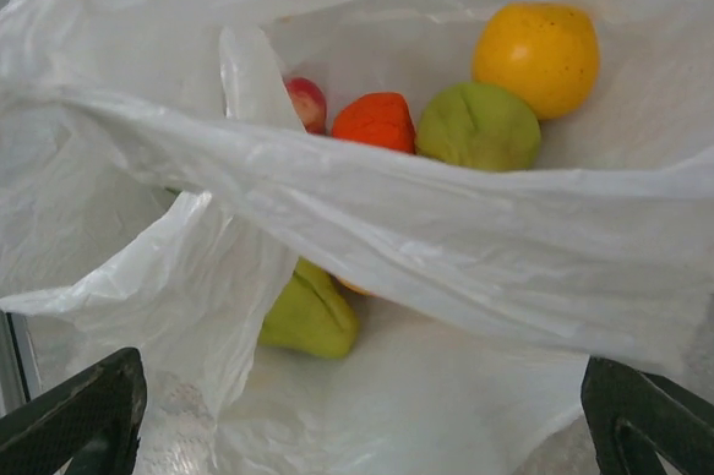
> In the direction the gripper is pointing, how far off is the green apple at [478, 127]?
188 millimeters
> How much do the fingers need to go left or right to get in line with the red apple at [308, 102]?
left: 37 millimeters
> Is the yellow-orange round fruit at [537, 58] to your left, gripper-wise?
no
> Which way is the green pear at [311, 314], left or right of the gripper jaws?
left
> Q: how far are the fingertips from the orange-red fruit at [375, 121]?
214 millimeters
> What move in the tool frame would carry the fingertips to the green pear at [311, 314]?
left: 27 millimeters, down: 98 millimeters, forward: 136 millimeters
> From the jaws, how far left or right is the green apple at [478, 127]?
right: 64 millimeters
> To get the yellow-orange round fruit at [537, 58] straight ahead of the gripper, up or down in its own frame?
up
